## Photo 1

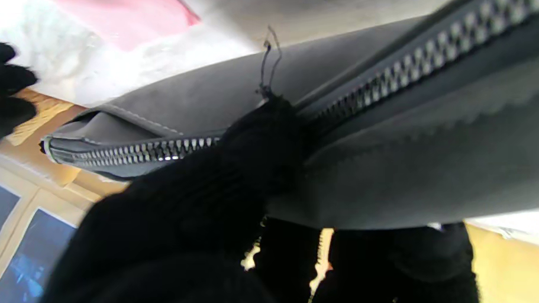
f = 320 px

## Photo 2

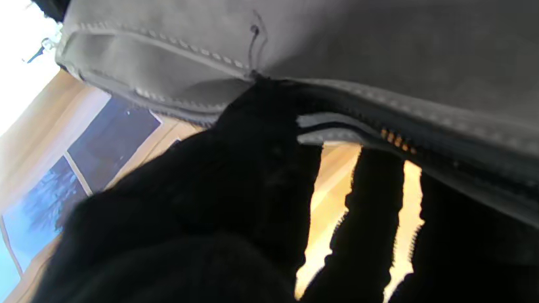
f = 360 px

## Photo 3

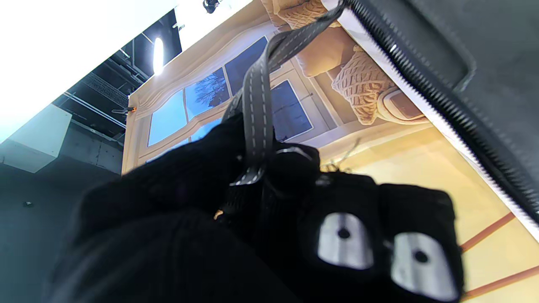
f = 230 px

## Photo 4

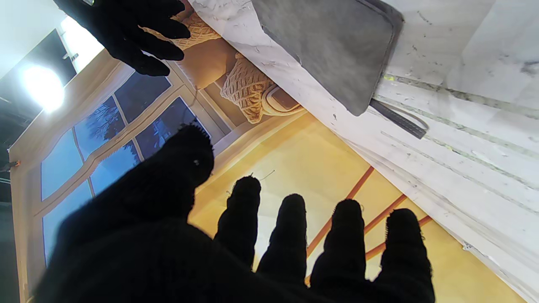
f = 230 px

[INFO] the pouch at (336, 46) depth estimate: 280 mm
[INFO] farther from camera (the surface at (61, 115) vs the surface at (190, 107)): the surface at (61, 115)
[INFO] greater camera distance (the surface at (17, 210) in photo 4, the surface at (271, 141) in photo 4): the surface at (17, 210) in photo 4
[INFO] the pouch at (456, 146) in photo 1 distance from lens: 83 mm
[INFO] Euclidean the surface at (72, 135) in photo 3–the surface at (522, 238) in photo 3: 3177 mm
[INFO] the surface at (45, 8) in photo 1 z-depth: 376 mm
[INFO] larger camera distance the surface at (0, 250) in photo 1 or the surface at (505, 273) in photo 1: the surface at (0, 250) in photo 1
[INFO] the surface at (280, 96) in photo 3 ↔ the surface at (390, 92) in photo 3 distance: 322 mm
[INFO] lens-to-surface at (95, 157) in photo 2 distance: 871 mm
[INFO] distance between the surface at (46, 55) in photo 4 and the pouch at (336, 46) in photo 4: 5523 mm
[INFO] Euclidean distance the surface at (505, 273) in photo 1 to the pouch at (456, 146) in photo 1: 504 mm
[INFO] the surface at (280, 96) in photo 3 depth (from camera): 758 mm
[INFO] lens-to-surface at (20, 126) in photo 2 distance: 1076 mm
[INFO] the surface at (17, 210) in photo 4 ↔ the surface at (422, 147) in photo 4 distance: 1255 mm
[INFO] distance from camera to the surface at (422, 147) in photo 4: 309 mm
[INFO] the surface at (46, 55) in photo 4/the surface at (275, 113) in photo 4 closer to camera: the surface at (275, 113) in photo 4
